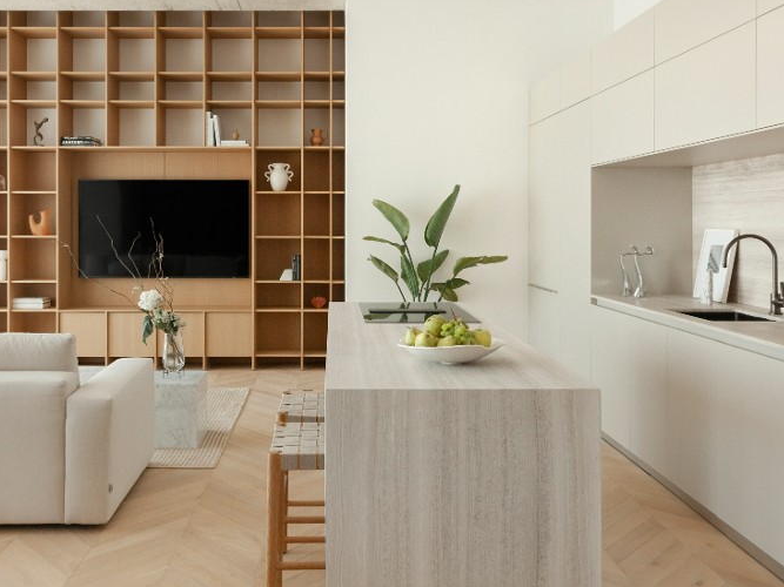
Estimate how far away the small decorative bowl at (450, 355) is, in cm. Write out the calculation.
Edges: (400, 346), (501, 344)
True size ≈ 27.1 cm
Size in the image = √((501 − 400)² + (346 − 344)²) = 101 px
Focal length ≈ 790 px
Distance = focal length × true size / size in the image = 790 × 27.1 / 101 = 212.0 cm
